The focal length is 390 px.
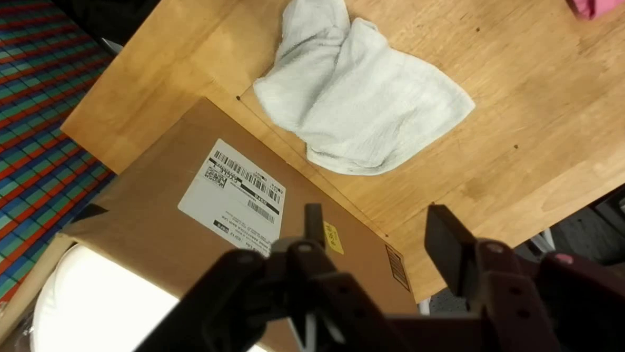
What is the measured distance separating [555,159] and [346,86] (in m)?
0.317

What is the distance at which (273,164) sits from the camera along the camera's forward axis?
1.696 ft

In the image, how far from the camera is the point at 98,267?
33.7 cm

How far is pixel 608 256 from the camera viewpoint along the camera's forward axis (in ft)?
5.121

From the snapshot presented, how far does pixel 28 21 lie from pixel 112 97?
692 millimetres

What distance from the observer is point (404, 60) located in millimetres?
477

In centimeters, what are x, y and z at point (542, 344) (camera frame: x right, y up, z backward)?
(4.5, -3.3, -7.7)

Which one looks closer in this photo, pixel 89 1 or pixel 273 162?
pixel 273 162

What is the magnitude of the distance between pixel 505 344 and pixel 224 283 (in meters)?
0.068

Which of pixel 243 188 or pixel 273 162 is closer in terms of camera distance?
pixel 243 188

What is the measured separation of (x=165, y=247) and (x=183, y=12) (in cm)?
31.5

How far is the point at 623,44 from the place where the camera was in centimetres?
46.6

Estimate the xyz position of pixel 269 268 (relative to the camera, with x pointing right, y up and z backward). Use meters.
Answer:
(-0.014, -0.029, -0.122)

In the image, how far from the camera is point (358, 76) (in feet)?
1.483

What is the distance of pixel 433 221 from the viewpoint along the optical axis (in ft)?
0.527

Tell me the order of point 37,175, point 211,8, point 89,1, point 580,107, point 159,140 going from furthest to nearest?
point 89,1, point 37,175, point 580,107, point 211,8, point 159,140

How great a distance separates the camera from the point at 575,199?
56.8 centimetres

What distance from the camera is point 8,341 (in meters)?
0.382

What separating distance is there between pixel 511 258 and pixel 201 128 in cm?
38.6

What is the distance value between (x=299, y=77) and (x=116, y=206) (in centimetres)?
26.1

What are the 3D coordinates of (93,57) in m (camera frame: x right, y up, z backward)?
(-0.615, 0.334, -1.075)

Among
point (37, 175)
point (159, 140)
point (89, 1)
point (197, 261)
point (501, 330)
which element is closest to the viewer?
point (501, 330)

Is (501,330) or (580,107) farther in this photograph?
(580,107)
